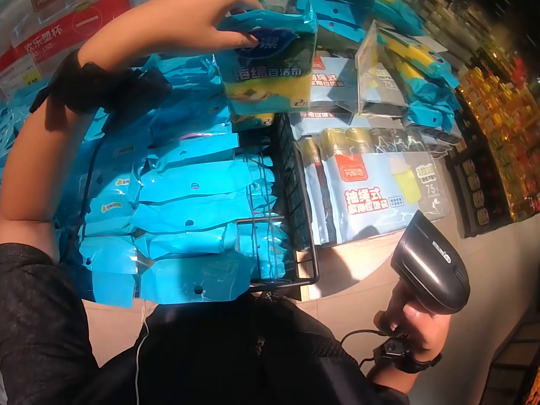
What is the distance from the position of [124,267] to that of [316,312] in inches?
54.59

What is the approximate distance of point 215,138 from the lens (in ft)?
0.873

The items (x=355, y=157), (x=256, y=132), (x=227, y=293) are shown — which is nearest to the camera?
(x=227, y=293)

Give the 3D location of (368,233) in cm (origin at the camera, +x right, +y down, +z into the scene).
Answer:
(12.3, 3.7, 26.7)

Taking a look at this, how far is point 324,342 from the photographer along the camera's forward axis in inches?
10.21

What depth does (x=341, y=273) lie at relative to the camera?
15.93 inches

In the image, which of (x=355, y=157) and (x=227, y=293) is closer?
(x=227, y=293)

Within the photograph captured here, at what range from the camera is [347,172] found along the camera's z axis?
0.927ft

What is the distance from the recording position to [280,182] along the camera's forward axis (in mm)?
453

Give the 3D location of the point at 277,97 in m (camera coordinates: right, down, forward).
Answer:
(0.012, -0.135, 0.275)

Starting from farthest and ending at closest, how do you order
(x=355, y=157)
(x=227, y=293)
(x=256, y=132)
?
(x=256, y=132) > (x=355, y=157) > (x=227, y=293)

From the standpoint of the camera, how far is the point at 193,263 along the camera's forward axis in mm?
236

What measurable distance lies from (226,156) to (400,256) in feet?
0.734

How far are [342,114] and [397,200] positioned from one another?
0.538 feet

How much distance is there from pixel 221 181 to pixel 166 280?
129mm

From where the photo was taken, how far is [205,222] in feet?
0.771

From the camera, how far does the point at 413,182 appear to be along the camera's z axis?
0.950ft

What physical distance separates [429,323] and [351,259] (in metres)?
0.253

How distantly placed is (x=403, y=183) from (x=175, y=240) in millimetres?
305

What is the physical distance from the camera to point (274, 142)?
0.471 metres

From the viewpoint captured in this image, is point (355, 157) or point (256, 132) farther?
point (256, 132)

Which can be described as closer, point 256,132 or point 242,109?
point 242,109

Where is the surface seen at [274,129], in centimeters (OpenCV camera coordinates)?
(1.2, -15.5, 47.6)
